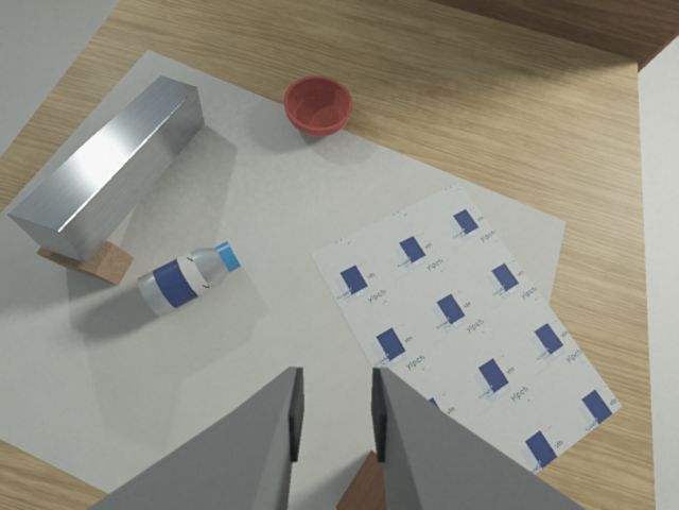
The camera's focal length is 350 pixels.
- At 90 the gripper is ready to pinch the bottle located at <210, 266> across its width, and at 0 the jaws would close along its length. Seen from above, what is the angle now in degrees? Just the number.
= 32
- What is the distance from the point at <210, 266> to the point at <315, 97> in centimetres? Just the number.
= 26.7
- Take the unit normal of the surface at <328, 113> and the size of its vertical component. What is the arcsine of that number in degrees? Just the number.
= 90
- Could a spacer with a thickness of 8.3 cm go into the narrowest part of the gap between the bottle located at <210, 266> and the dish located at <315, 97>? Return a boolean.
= True
